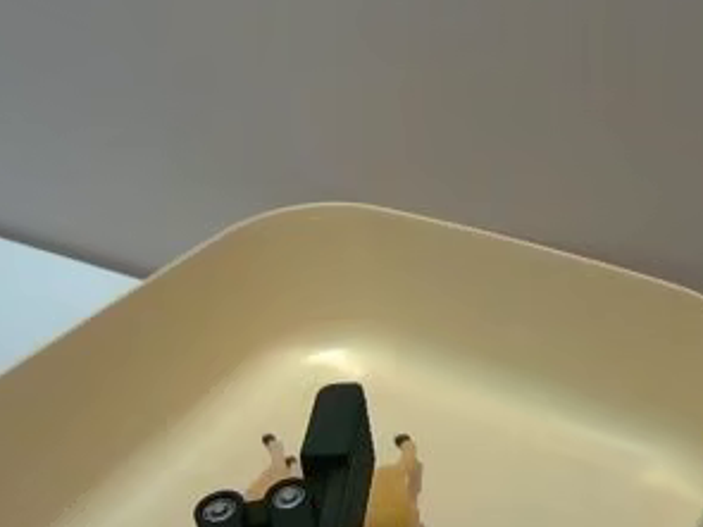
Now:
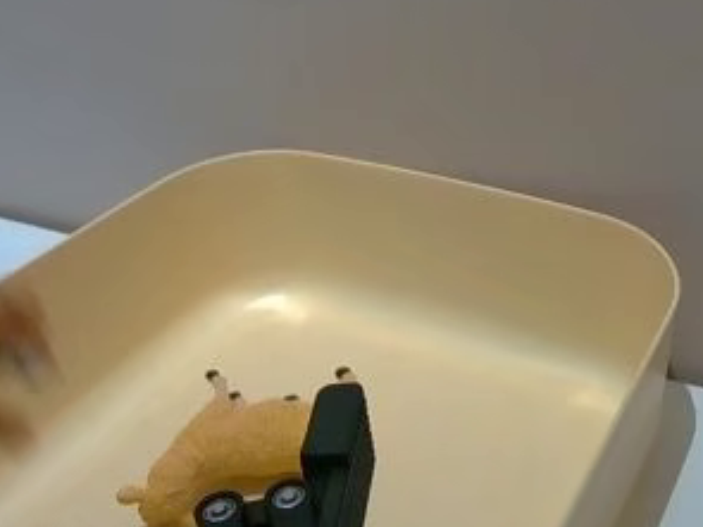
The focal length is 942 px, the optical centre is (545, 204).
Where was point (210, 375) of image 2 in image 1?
[267, 439]
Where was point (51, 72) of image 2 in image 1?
[116, 115]
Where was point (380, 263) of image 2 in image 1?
[443, 323]
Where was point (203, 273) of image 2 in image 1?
[262, 326]
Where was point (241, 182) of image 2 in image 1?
[304, 235]
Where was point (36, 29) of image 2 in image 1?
[104, 73]
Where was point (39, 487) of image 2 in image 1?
out of view
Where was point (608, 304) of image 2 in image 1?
[683, 379]
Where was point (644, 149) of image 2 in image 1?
out of view
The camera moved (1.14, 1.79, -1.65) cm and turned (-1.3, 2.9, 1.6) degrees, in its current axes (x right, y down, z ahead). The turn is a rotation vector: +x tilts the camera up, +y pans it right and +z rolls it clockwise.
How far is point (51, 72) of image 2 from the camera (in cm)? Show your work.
Same point in image 1: (116, 115)
Lens distortion: small
Corrected for the turn = (116, 115) rotated by (1.3, -2.9, -1.6) degrees = (53, 104)
Shift in y = 104 - 72 = 32 px
Pixels from centre = 104 - 204 = -100 px
Depth = (focal length * move down - pixels from centre * move ahead) / shift = (942 * 1.79 - (-100) * (-1.65)) / 32 = (1686.18 - 165) / 32 = 1521.18 / 32 = 47.5 cm
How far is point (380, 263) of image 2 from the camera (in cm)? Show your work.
Same point in image 1: (443, 323)
Lens distortion: small
Corrected for the turn = (443, 323) rotated by (1.3, -2.9, -1.6) degrees = (398, 306)
Shift in y = 306 - 263 = 43 px
Pixels from centre = 306 - 204 = 102 px
Depth = (focal length * move down - pixels from centre * move ahead) / shift = (942 * 1.79 - 102 * (-1.65)) / 43 = (1686.18 - (-168.3)) / 43 = 1854.48 / 43 = 43.1 cm
